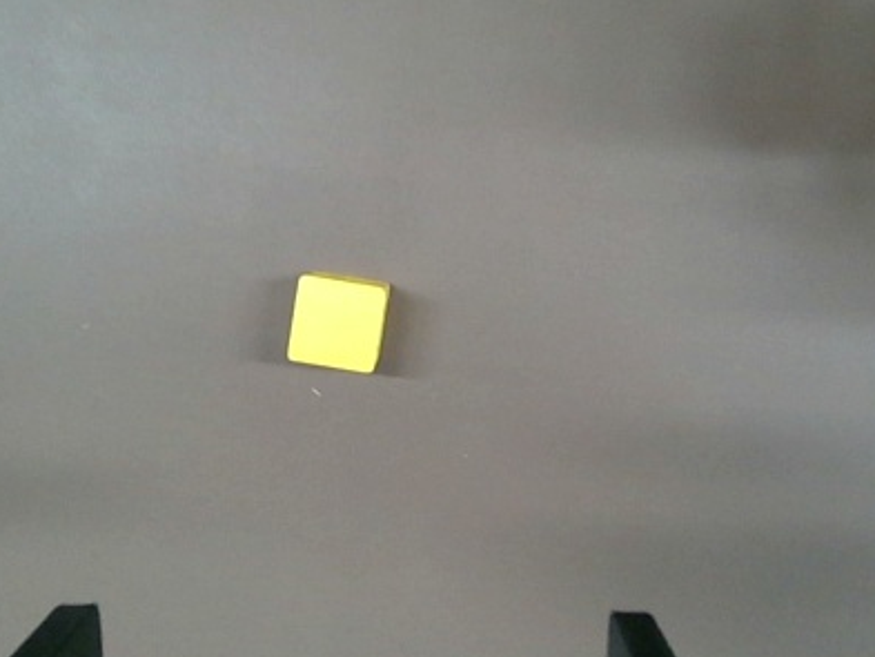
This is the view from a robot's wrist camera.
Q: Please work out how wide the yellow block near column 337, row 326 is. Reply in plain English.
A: I'd say 51mm.
